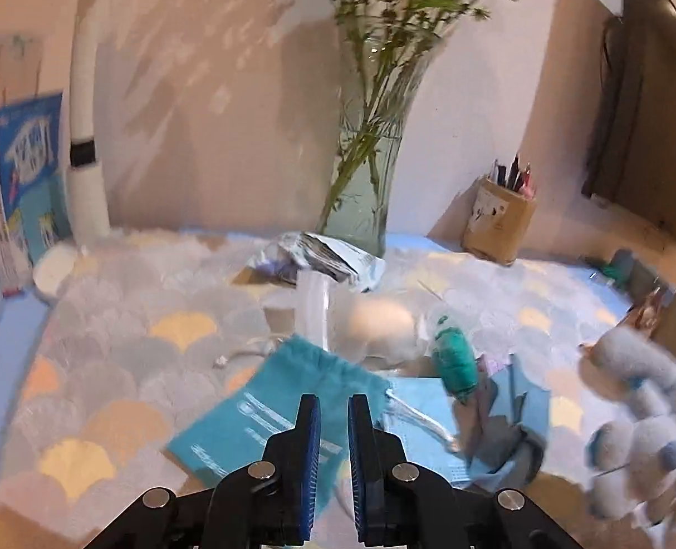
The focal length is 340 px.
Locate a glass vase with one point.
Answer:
(364, 189)

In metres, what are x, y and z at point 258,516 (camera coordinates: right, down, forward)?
(-0.018, 0.054, 0.062)

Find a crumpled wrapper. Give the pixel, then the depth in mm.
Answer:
(319, 258), 328 mm

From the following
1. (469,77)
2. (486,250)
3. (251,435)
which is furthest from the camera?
(486,250)

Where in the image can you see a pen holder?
[500, 218]

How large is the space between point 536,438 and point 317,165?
0.394 metres

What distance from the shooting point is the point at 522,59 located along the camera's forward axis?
0.403m

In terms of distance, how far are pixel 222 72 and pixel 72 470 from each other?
419 millimetres

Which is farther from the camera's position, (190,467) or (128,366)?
(128,366)

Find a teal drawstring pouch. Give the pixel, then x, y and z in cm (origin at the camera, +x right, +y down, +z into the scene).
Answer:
(275, 406), at (-4.1, 8.7, 21.1)

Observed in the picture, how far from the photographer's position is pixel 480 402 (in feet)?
0.785

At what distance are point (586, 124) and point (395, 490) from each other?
2.328ft

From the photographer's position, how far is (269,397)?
0.215 meters

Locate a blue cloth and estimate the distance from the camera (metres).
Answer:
(509, 435), 0.184 metres

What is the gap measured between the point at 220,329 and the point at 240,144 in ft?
0.816

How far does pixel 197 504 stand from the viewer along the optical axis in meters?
0.066

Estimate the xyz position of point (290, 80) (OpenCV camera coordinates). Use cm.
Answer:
(-5.6, -24.2, 37.3)

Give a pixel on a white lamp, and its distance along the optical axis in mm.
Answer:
(85, 167), 292 mm

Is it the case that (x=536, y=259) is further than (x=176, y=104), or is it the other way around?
(x=536, y=259)

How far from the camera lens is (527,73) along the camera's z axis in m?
0.416

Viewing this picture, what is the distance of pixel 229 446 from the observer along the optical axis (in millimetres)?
180

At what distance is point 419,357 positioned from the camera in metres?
0.262

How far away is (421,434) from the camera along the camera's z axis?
0.196 meters
